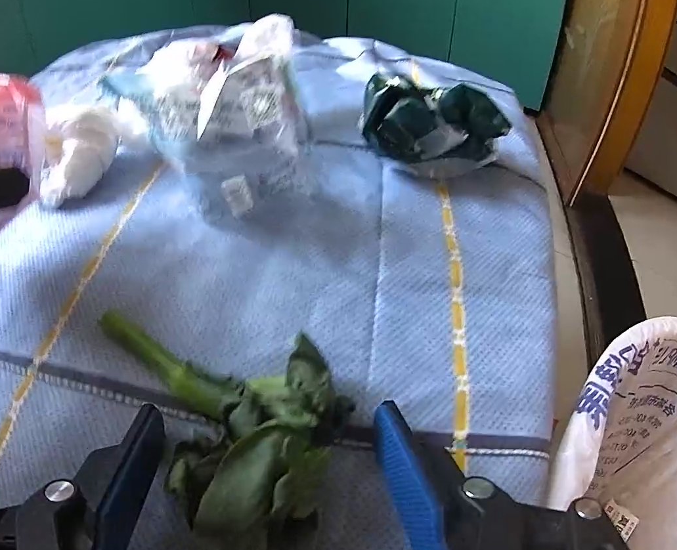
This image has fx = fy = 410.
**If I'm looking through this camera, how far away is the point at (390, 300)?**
6.2 inches

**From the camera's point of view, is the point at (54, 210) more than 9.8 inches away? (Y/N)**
N

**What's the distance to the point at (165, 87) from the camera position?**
5.5 inches

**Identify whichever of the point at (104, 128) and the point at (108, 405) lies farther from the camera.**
the point at (104, 128)

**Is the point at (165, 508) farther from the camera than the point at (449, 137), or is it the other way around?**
the point at (449, 137)

